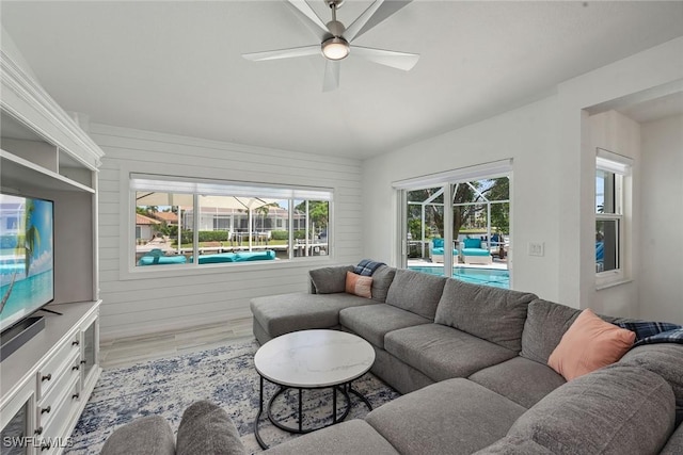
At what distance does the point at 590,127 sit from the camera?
2584 millimetres

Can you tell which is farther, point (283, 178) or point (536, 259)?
point (283, 178)

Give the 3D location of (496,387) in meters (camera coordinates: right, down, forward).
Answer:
(0.87, 0.90, 1.64)

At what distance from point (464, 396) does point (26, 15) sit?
3.46 m

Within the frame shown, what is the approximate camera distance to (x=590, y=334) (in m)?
1.63

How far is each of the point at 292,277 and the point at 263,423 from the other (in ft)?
9.42

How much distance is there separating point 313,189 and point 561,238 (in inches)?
138

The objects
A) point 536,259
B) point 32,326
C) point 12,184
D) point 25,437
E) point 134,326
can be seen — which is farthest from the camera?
point 134,326

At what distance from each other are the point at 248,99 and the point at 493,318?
303 cm

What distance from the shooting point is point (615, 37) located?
199 centimetres

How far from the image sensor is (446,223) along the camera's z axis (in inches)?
161

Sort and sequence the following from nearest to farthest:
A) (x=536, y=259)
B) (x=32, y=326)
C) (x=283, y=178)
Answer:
(x=32, y=326)
(x=536, y=259)
(x=283, y=178)

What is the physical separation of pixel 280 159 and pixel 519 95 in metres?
3.28

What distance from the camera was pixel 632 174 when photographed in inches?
134

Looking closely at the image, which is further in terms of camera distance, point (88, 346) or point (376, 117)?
point (376, 117)

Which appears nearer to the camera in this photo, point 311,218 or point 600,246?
point 600,246

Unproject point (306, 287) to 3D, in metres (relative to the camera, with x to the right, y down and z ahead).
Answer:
(-0.58, 1.00, 4.90)

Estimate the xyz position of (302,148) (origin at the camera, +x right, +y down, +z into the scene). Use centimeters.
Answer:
(-62, -126, 466)

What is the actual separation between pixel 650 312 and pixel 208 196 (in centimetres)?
586

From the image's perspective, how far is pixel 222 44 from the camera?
7.07ft

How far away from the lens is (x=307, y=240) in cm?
514

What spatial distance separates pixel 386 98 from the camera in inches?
118

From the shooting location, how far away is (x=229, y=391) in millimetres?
2387
